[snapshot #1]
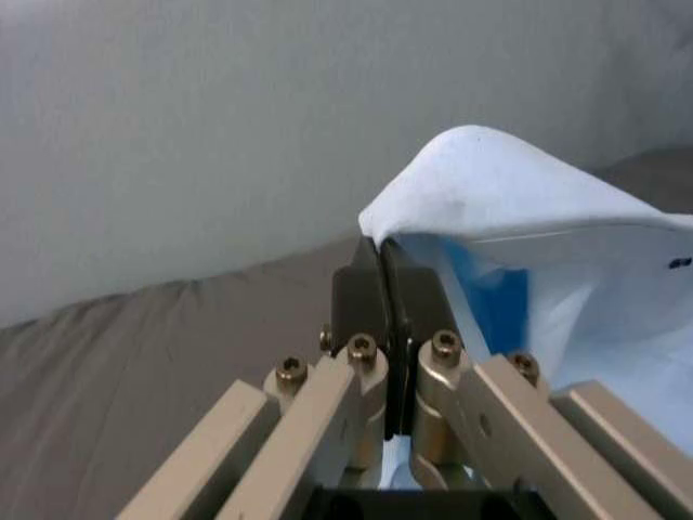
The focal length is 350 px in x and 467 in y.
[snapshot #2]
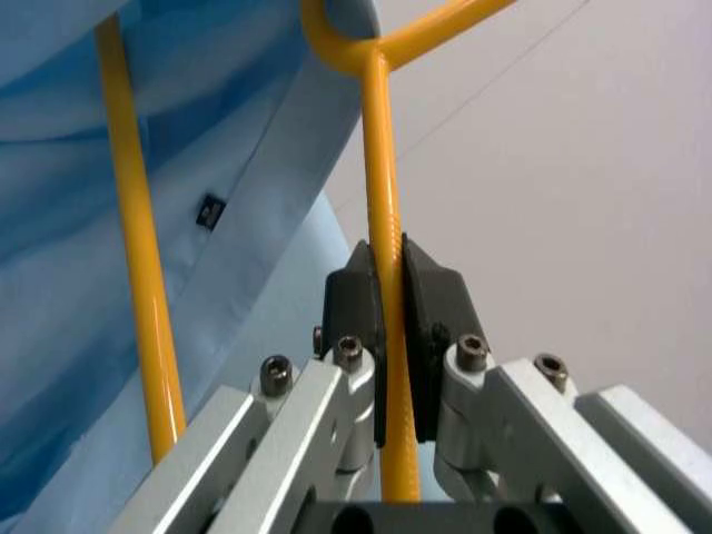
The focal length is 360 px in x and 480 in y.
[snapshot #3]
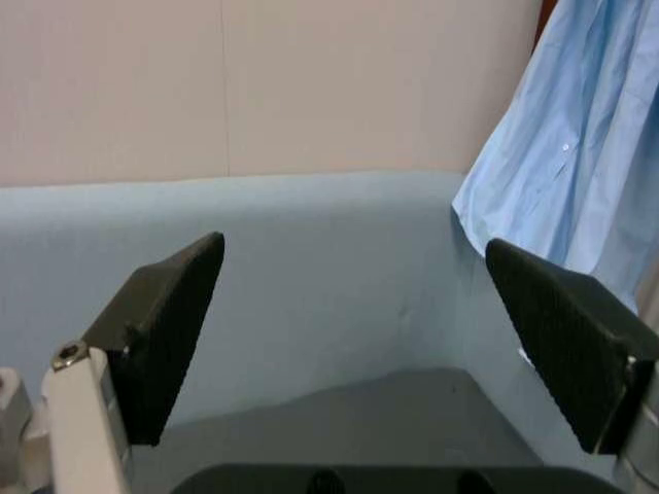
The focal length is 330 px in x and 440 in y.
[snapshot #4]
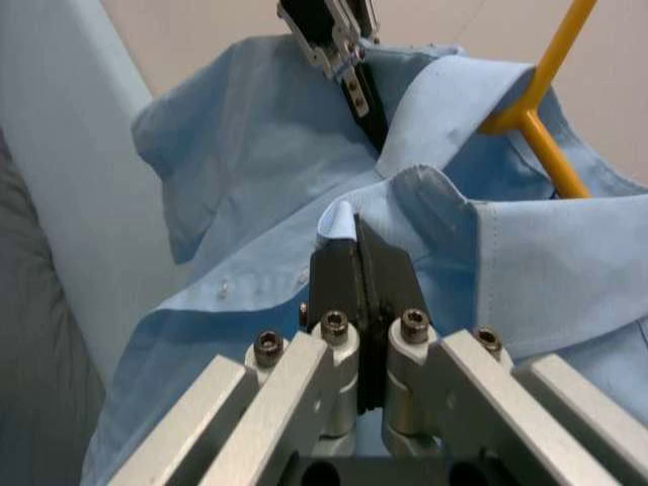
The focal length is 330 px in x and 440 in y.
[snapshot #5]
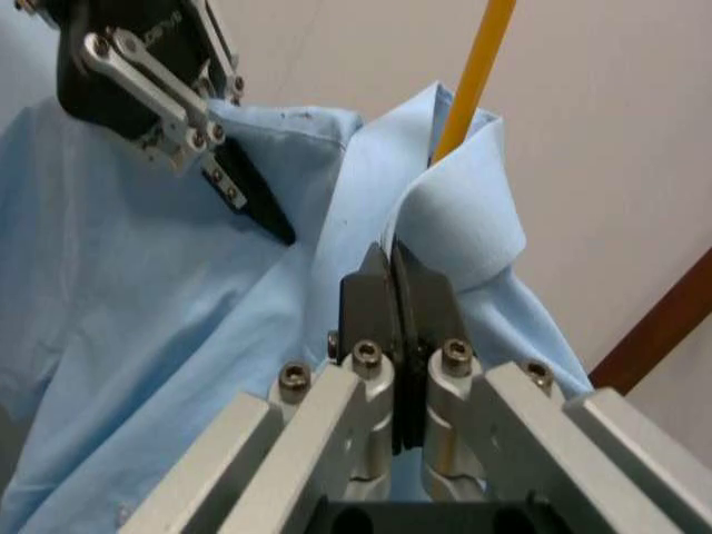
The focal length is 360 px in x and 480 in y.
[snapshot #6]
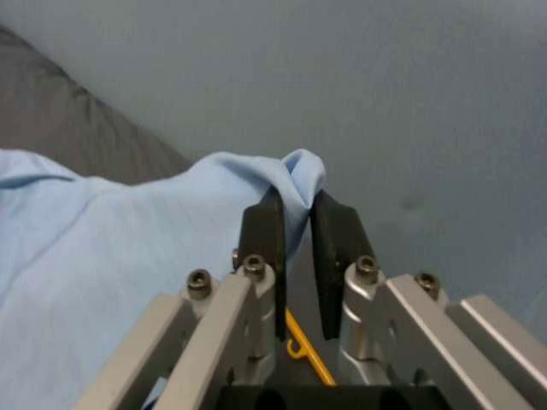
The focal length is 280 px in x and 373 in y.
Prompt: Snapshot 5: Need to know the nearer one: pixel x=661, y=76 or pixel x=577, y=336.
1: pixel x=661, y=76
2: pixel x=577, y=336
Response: 1

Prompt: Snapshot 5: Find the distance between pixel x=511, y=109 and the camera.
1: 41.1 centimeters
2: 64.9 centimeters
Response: 2

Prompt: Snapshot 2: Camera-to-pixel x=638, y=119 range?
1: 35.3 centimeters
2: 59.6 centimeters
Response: 2

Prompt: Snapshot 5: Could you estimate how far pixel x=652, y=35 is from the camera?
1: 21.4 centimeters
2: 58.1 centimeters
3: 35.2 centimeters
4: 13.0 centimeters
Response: 2

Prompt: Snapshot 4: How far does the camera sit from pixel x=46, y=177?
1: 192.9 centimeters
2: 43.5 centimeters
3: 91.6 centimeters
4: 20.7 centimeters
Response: 3

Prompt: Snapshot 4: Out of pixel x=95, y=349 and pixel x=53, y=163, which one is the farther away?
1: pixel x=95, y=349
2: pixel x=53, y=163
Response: 2

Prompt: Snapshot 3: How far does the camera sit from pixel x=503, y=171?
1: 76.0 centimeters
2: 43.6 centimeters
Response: 1

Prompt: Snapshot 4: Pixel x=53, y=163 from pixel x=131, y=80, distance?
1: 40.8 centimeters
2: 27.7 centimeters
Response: 2

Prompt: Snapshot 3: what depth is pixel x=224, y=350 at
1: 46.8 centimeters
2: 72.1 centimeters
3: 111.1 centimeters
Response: 2

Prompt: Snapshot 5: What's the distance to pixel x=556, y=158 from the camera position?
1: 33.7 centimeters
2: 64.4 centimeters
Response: 2

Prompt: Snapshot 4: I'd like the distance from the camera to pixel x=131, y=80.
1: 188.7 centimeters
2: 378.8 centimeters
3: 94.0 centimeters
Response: 3

